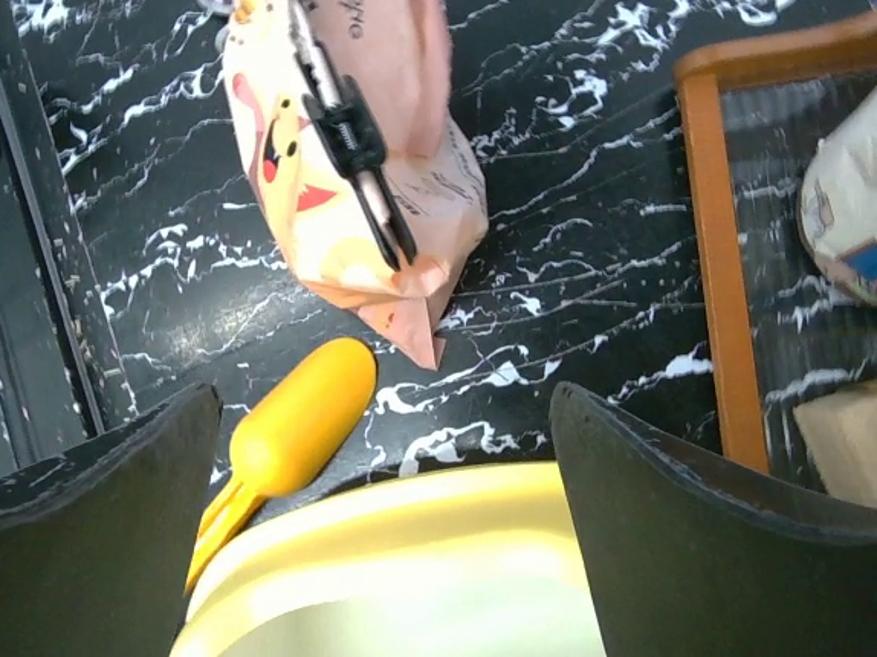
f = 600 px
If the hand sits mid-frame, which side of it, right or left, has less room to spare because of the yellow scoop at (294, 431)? left
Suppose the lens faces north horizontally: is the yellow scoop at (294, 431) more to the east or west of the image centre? west
